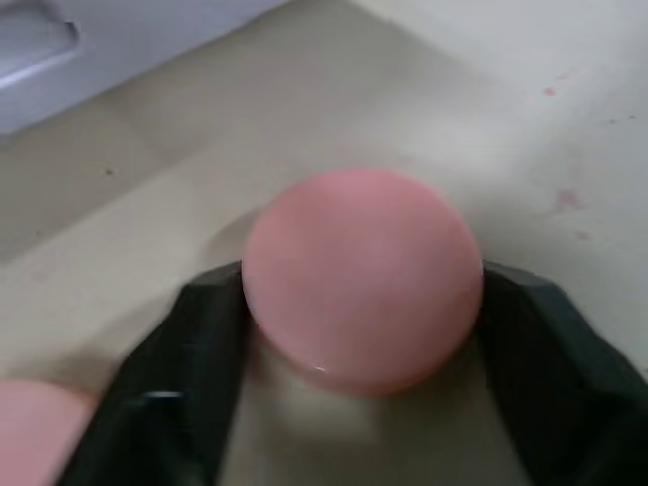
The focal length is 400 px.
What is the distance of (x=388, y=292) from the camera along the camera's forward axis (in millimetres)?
83

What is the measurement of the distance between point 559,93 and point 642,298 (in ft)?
0.259

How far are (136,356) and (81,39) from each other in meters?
0.107

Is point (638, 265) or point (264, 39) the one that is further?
point (264, 39)

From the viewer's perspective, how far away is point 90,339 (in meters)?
0.089

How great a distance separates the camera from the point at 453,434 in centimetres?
7.7

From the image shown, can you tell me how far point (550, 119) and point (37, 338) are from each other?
0.158 metres

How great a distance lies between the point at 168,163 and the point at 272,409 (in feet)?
0.254

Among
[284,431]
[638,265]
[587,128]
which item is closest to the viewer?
[284,431]

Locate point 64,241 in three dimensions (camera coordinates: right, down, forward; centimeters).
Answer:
(-6.8, 0.0, 10.4)

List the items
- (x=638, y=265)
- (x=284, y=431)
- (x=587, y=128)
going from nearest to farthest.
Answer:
1. (x=284, y=431)
2. (x=638, y=265)
3. (x=587, y=128)

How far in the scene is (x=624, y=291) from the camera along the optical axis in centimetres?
9.4

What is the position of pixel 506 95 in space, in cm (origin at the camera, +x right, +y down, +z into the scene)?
(6.4, -5.0, 13.6)

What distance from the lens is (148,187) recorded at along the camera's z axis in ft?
0.372

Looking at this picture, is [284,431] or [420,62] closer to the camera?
[284,431]

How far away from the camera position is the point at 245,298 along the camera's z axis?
0.304 feet

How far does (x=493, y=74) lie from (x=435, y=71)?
0.069 feet

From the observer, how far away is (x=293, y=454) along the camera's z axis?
0.076 m

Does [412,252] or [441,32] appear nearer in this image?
[412,252]

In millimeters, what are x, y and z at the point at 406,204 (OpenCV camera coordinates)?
(20, -9, 96)

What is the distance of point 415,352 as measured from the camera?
0.258 feet

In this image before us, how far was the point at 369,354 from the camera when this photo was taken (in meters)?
0.079

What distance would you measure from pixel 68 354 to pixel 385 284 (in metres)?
0.071
